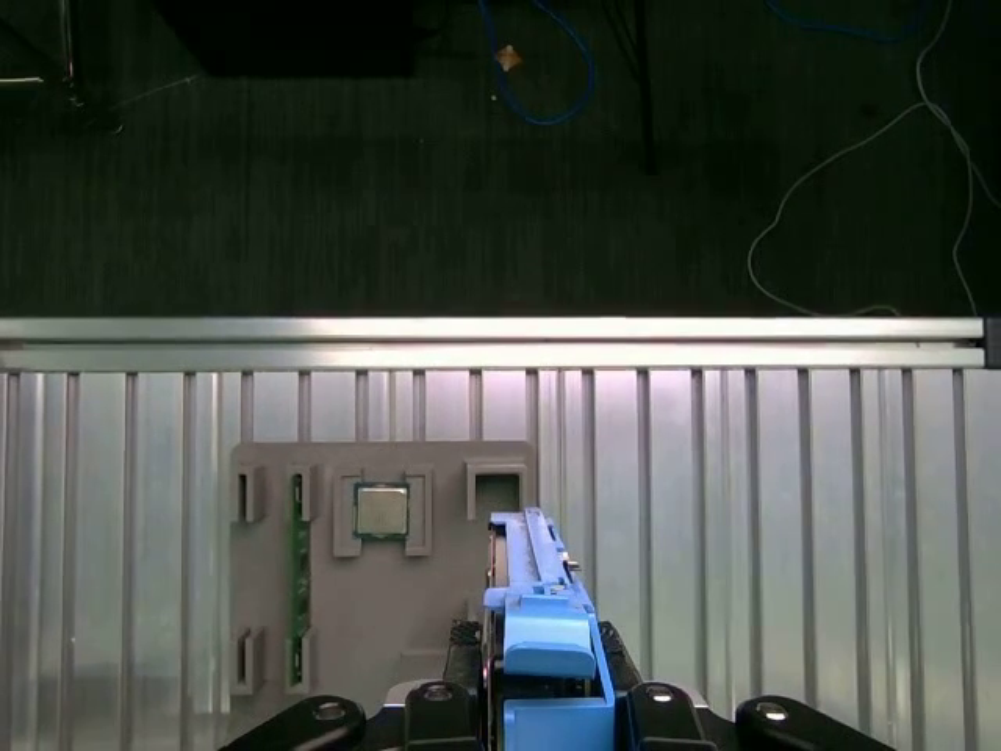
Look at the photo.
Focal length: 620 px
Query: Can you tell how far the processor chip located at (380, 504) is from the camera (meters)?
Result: 0.407
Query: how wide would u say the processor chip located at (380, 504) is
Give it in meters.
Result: 0.035
